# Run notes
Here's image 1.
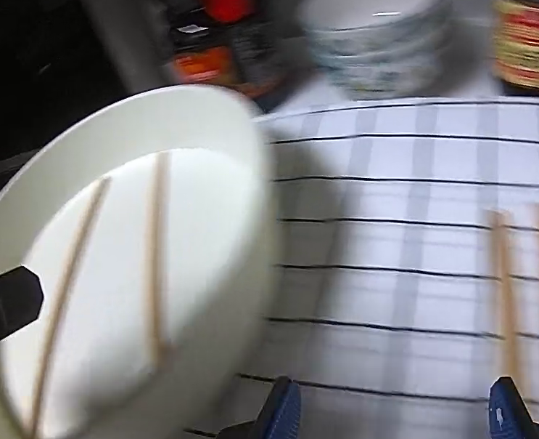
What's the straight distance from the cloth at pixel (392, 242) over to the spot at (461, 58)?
The distance is about 236 millimetres.
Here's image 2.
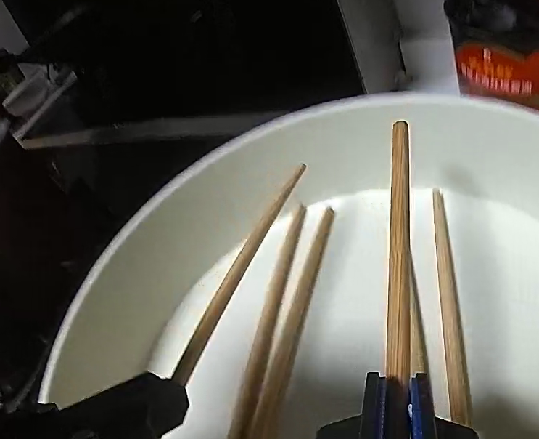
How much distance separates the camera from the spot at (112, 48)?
451 millimetres from the camera.
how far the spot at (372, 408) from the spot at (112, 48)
Roughly 472 millimetres.
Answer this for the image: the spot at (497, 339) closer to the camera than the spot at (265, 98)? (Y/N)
Y.
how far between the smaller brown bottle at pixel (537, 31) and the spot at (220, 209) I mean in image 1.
Close to 272 millimetres.
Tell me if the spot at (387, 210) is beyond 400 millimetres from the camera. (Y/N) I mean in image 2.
N.
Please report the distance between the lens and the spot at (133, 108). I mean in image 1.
Estimated at 370 millimetres.
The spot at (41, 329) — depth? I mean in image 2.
265 millimetres from the camera.
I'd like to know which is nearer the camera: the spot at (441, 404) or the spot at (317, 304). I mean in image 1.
The spot at (441, 404) is closest.
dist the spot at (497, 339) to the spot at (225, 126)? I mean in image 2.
Approximately 337 millimetres.
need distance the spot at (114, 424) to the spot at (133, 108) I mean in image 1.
Estimated: 268 millimetres.
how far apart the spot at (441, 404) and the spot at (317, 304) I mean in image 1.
It comes to 96 millimetres.
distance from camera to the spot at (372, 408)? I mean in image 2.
95 millimetres.
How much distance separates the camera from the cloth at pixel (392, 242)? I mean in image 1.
Somewhere near 280 millimetres.
